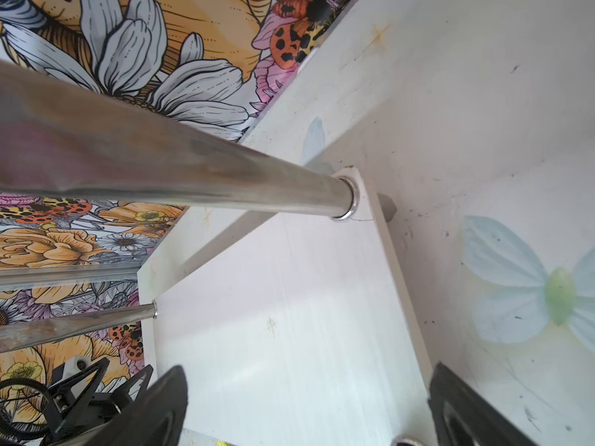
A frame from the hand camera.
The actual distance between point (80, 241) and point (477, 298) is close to 31.6 in.
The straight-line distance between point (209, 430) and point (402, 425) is 11.3 in.
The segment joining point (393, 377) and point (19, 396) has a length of 35.3 in.
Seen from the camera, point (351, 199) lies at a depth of 7.1 in.
